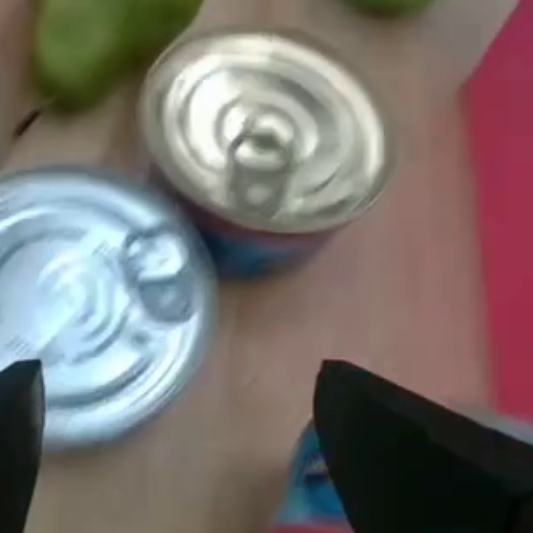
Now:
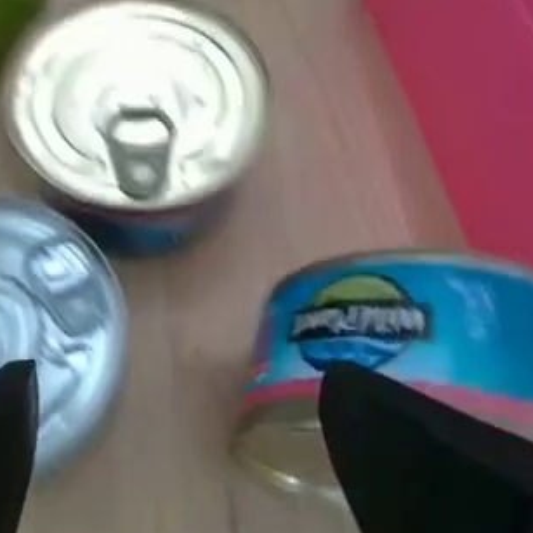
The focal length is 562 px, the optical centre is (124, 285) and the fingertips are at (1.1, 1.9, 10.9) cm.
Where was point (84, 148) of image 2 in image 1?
[205, 156]
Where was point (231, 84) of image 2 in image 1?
[356, 141]
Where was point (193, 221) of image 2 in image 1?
[290, 251]
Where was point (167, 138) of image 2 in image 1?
[285, 169]
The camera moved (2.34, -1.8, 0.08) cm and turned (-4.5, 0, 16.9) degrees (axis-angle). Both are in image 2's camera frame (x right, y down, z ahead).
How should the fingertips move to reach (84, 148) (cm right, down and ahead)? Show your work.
Same point in image 1: (205, 156)
Lens distortion: small
Corrected for the turn = (205, 156) rotated by (4.5, 0, -16.9) degrees = (158, 91)
Parallax in x = 158 - 84 = 74 px
Pixels from centre = 158 - 124 = 34 px
Depth = (focal length * move right - pixels from centre * move ahead) / parallax = (562 * 2.34 - 34 * 0.08) / 74 = (1315.08 - 2.72) / 74 = 1312.36 / 74 = 17.7 cm
Right of the camera = (x - centre x) * depth / focal length = (84 - 124) * 17.7 / 562 = -1.3 cm
Down from the camera = (y - centre y) * depth / focal length = (148 - 285) * 17.7 / 562 = -4.3 cm
From the fingertips = (right, down, depth) - fingertips = (-1.3, -4.3, 17.7) - (1.1, 1.9, 10.9) = (-2.4, -6.2, 6.8) cm
Between the fingers? no
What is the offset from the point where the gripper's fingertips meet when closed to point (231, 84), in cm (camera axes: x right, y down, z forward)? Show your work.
Same point in image 1: (356, 141)
Lens distortion: small
Corrected for the turn = (356, 141) rotated by (4.5, 0, -16.9) degrees = (303, 30)
Parallax in x = 303 - 231 = 72 px
Pixels from centre = 303 - 124 = 179 px
Depth = (focal length * move right - pixels from centre * move ahead) / parallax = (562 * 2.34 - 179 * 0.08) / 72 = (1315.08 - 14.32) / 72 = 1300.76 / 72 = 18.1 cm
Right of the camera = (x - centre x) * depth / focal length = (231 - 124) * 18.1 / 562 = 3.4 cm
Down from the camera = (y - centre y) * depth / focal length = (84 - 285) * 18.1 / 562 = -6.5 cm
From the fingertips = (right, down, depth) - fingertips = (3.4, -6.5, 18.1) - (1.1, 1.9, 10.9) = (2.3, -8.4, 7.2) cm
Between the fingers? no
